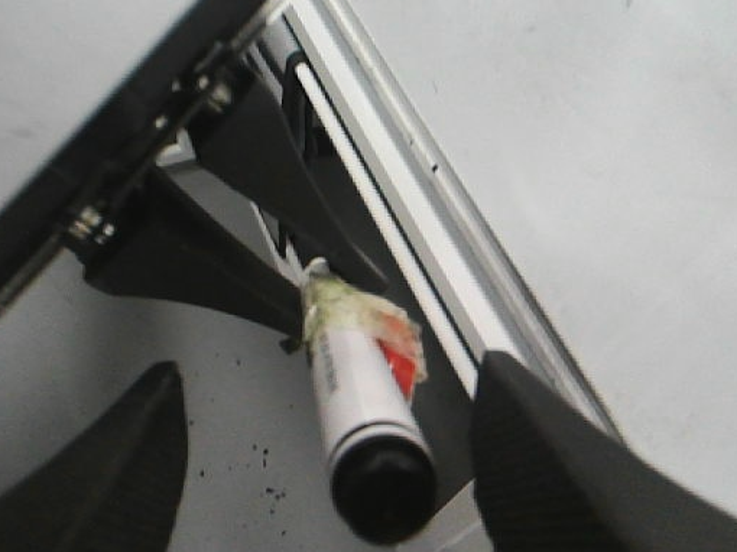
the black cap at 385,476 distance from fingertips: 0.9 inches
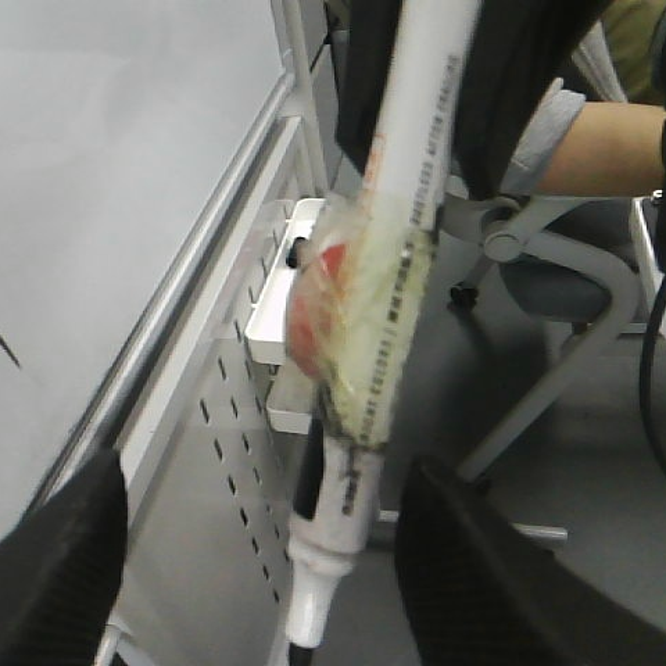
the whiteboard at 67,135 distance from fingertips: 8.7 inches
